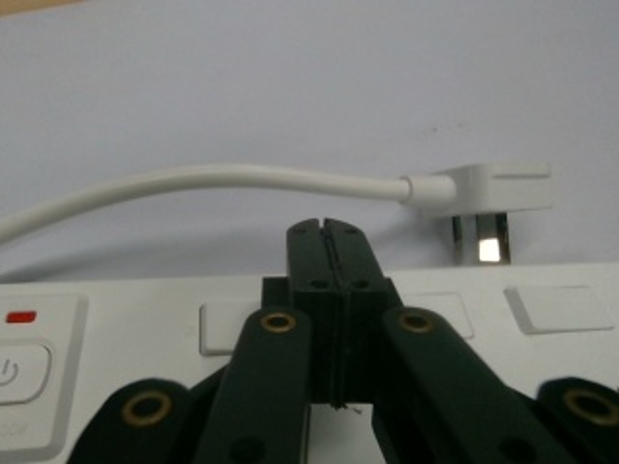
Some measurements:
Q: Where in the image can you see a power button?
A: [4, 374]
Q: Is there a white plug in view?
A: Yes
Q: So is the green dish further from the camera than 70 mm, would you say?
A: There isn't a green dish in this view.
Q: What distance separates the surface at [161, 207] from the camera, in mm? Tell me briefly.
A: That's 157 mm.
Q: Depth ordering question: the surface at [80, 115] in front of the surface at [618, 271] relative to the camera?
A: No
